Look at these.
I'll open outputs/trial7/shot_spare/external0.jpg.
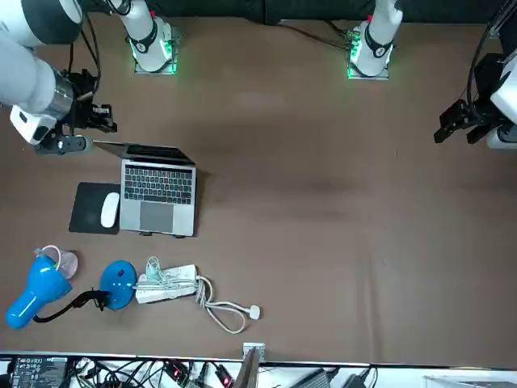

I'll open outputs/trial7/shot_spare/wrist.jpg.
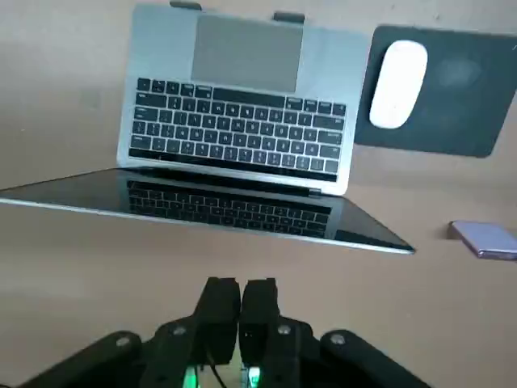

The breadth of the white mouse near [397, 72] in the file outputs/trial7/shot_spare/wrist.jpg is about 58mm.
